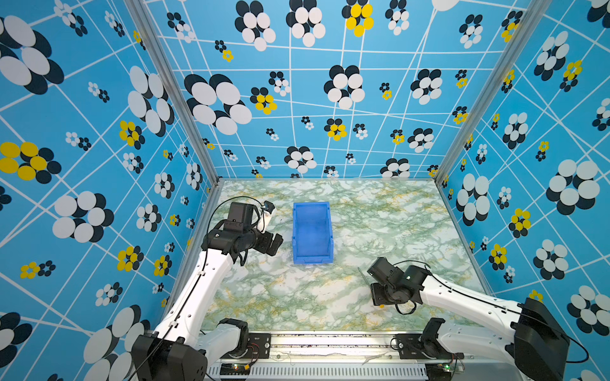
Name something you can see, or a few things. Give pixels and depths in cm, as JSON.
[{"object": "aluminium base rail", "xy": [299, 356], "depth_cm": 73.5}, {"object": "blue plastic bin", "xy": [312, 230], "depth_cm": 102.7}]
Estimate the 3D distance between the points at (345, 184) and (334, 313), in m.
0.621
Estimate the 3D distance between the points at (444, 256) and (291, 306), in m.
0.643
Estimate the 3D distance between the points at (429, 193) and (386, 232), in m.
0.339
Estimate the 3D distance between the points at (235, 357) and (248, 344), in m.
0.048
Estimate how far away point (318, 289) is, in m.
0.872
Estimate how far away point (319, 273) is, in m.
0.908
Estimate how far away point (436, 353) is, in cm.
65.1
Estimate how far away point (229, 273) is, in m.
0.906
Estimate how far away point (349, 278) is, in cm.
89.2
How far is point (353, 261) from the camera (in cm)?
94.2
